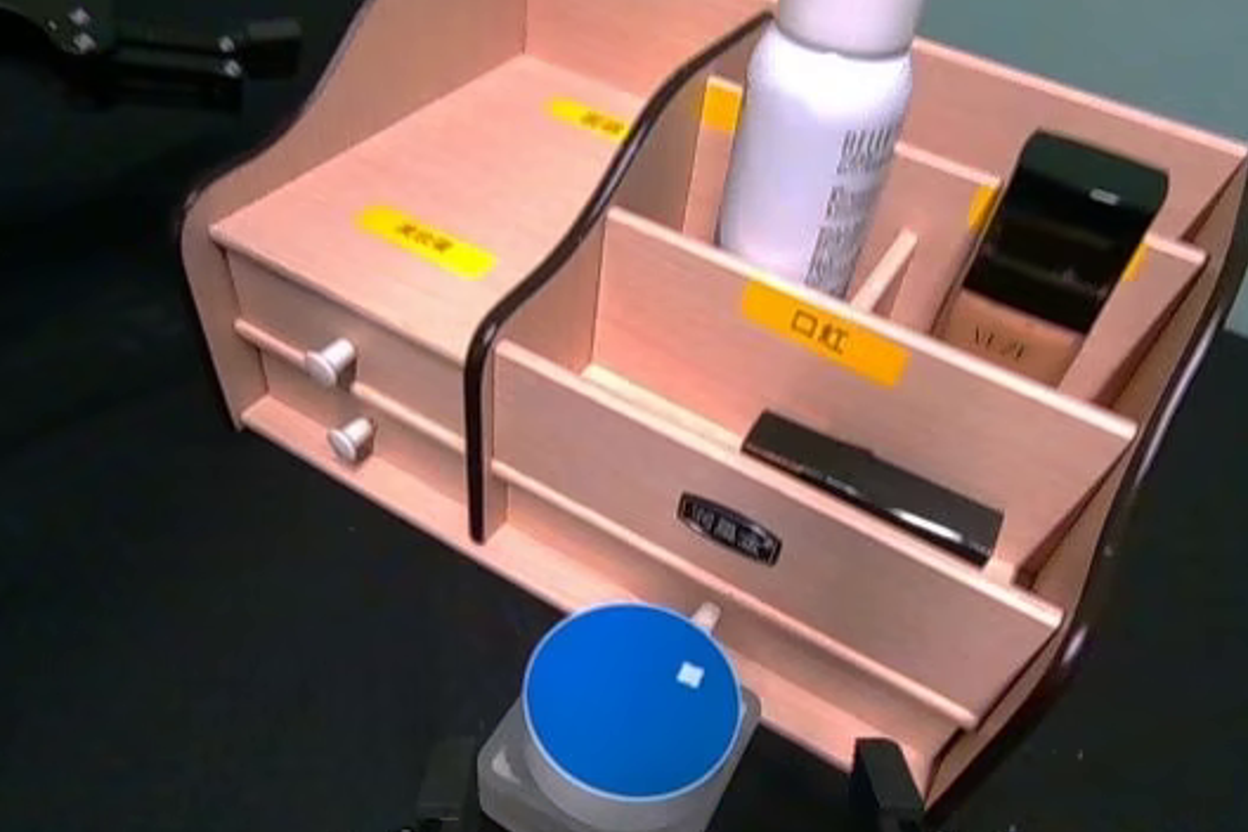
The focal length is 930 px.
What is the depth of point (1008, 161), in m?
0.319
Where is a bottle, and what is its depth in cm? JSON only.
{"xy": [830, 67], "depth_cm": 23.0}
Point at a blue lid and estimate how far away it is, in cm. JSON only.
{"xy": [632, 689], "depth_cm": 22.9}
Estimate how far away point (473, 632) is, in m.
0.297
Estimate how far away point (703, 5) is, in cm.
34.2
